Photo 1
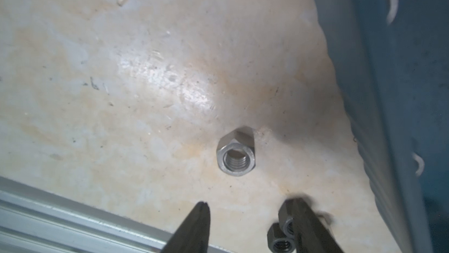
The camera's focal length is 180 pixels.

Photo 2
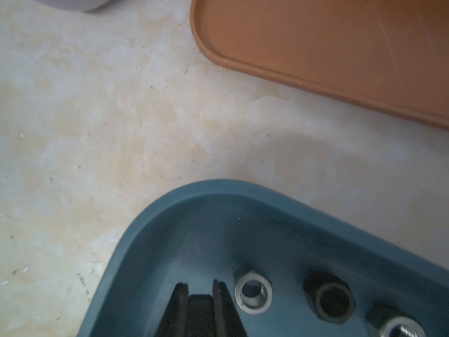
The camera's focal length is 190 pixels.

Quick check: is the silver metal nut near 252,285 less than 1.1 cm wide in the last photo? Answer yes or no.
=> No.
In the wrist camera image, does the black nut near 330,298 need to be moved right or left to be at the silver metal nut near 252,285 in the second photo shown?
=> left
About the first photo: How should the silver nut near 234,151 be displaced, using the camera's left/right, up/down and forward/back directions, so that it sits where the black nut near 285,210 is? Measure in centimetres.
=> 3.7 to the right; 4.6 down; 1.7 forward
